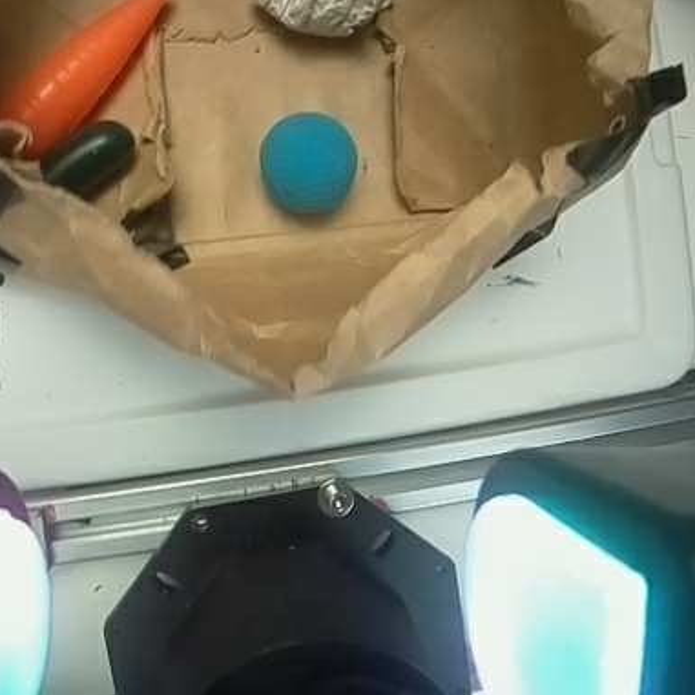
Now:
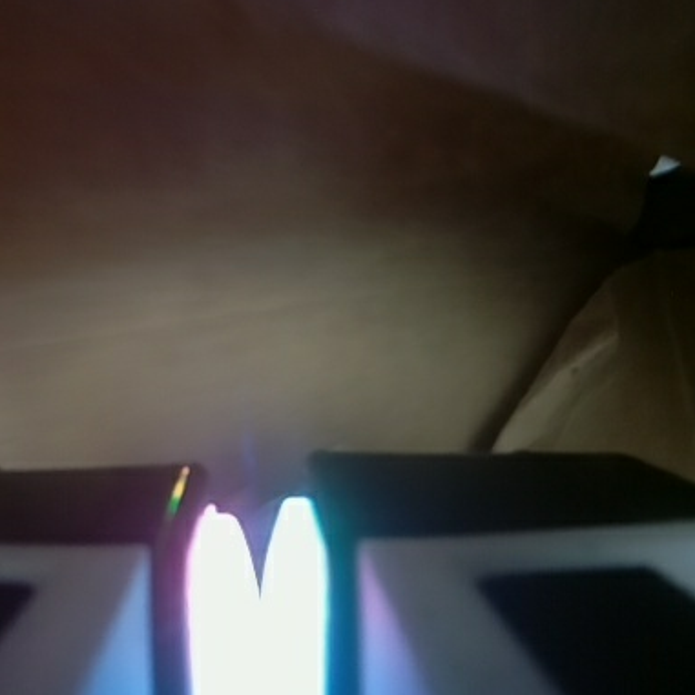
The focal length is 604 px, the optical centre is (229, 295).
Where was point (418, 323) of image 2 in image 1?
out of view
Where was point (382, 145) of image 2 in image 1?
out of view
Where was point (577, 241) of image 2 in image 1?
out of view
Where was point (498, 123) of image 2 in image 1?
out of view
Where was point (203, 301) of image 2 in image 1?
out of view
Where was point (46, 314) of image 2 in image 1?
out of view
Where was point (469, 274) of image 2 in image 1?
out of view
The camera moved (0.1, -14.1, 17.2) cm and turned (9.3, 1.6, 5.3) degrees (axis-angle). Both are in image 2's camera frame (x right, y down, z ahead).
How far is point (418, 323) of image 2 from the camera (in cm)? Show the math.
In image 1: out of view, so can't triangulate
Depth ≈ 11.5 cm
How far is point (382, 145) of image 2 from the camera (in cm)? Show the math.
In image 1: out of view, so can't triangulate
Depth ≈ 10.5 cm
